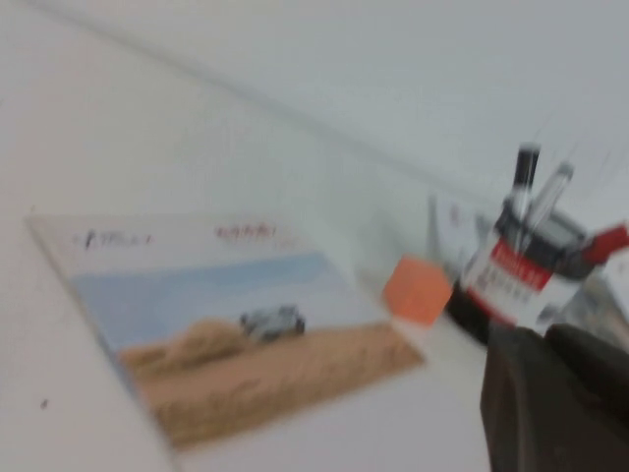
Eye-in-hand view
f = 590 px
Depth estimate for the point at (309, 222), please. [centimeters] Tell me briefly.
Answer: The camera is 57.5 centimeters from the point at (309, 222).
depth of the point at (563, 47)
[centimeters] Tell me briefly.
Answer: It's 71.2 centimeters away.
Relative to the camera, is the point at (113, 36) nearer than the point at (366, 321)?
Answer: no
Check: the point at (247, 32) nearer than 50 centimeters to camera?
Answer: no
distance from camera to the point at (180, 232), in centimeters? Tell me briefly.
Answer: The point at (180, 232) sits about 46.6 centimeters away.
